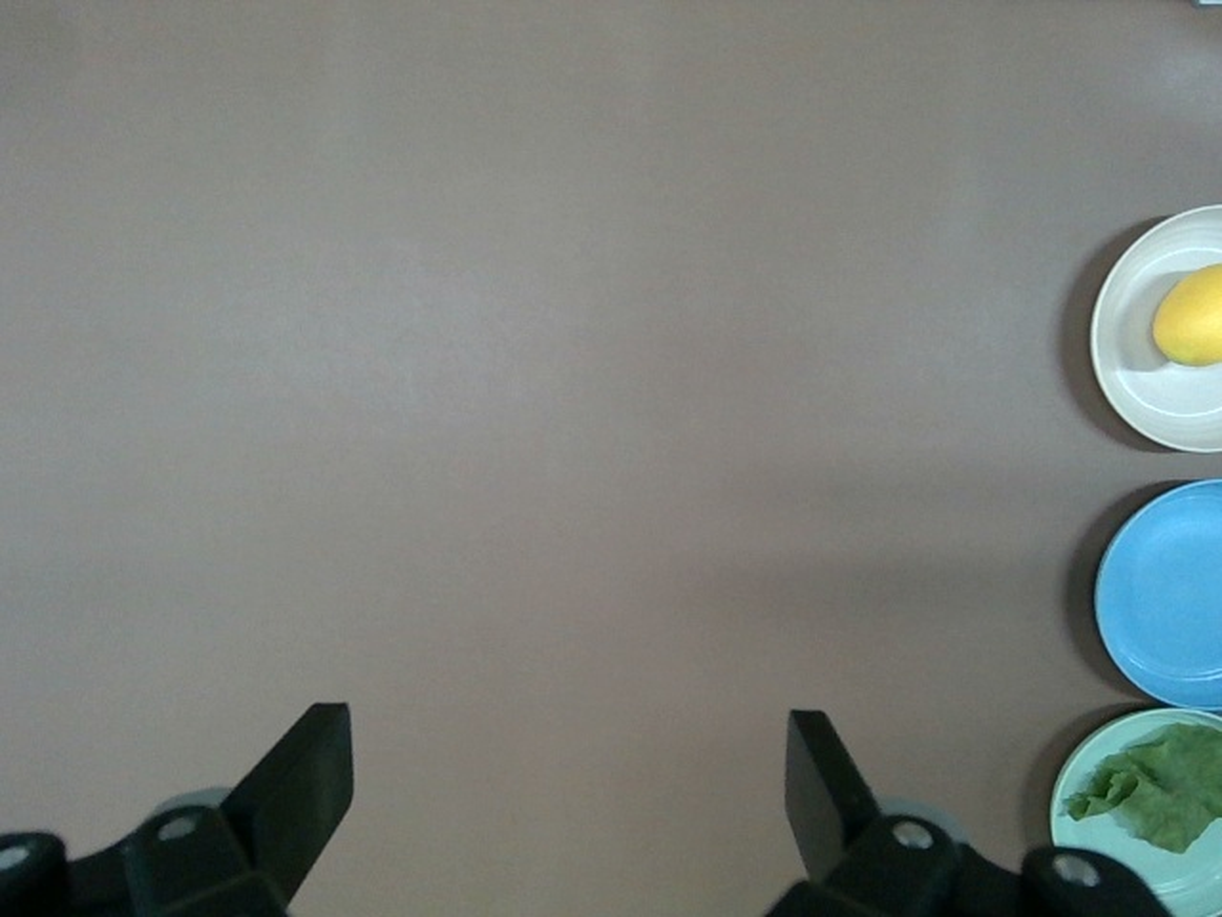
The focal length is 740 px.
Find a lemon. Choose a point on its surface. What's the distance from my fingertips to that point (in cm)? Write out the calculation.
Where the fingertips would meet: at (570, 746), depth ≈ 16.4 cm
Lemon: at (1194, 316), depth ≈ 56.7 cm
Forward = object depth - fingertip depth = 56.7 - 16.4 = 40.3 cm
Right of the fingertips ≈ 45.7 cm
Down from the fingertips ≈ -17.9 cm
Straight-line distance = √(forward² + right² + down²) = √(40.3² + 45.7² + (-17.9)²) = 63.5 cm
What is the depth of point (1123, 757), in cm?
64.3
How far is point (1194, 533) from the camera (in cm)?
62.7
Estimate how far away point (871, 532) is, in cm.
64.0
